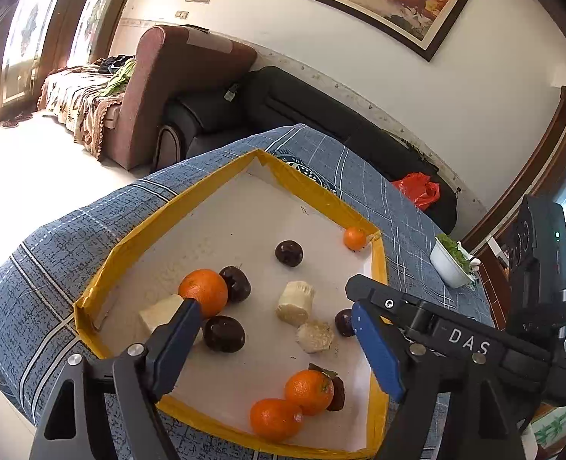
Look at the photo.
Can you see whether the plum near (224, 333) or the surface at (272, 108) is farther from the camera?
(1) the surface at (272, 108)
(2) the plum near (224, 333)
1
Is the surface at (286, 168) out past 20 cm from the camera?
(1) No
(2) Yes
2
The surface at (184, 256) is how far from the camera?
(1) 12.4 cm
(2) 19.3 cm
2
Looking at this photo, what's the depth of the surface at (207, 400)?
(1) 3.3 cm
(2) 12.1 cm
(3) 5.0 cm
(4) 7.8 cm
2
does the surface at (271, 307) sit closer to the lens than the surface at (207, 348) does
(1) No
(2) Yes
1
Determine whether the surface at (145, 200) is positioned at a distance of less than 30 cm from the camera.
(1) No
(2) Yes
2
